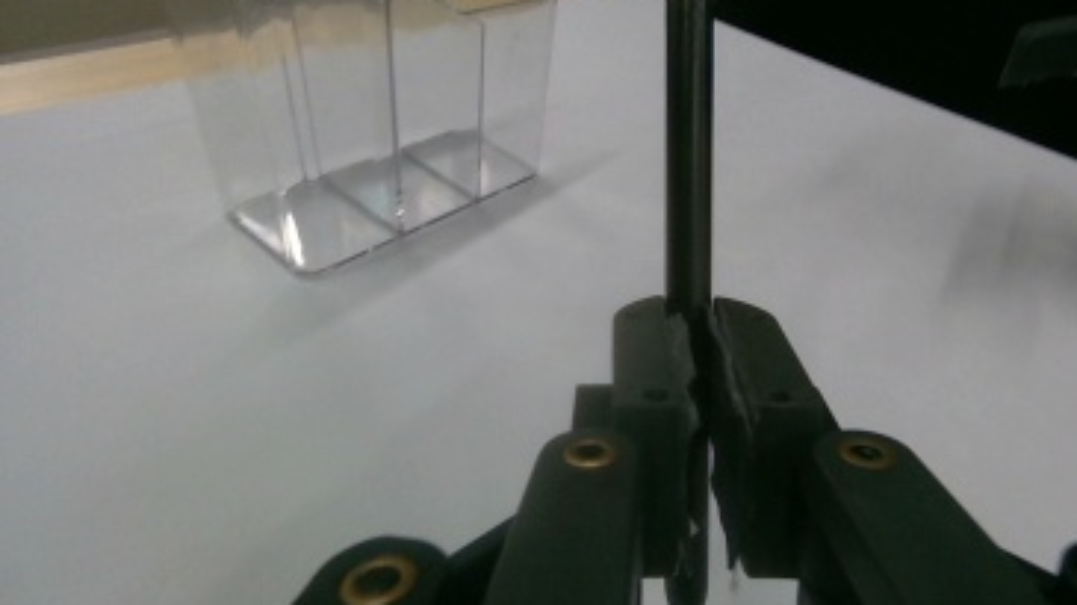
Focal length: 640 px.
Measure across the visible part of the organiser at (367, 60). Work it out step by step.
Real span ≈ 12.9 cm
Edges: (199, 115), (541, 115)
Span in the image = 541 − 199 = 342 px
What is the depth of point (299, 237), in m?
0.223
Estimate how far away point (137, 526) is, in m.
0.159
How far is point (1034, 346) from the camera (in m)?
0.285
